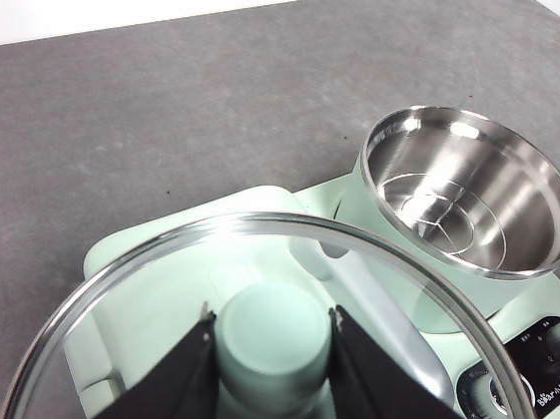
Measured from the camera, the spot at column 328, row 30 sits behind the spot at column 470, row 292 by 39 centimeters.
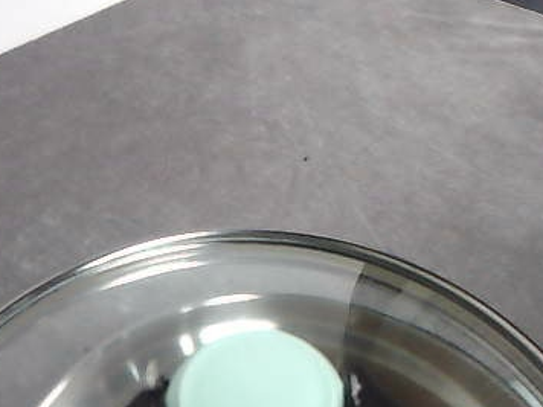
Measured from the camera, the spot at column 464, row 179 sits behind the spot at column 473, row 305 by 33 centimeters.
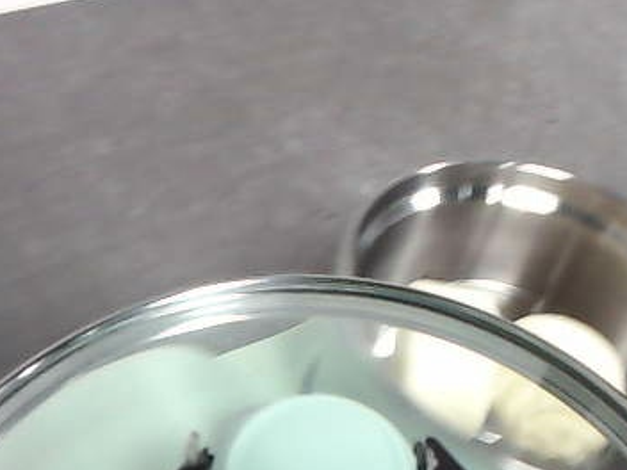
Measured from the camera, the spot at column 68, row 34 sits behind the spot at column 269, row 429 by 50 centimeters.
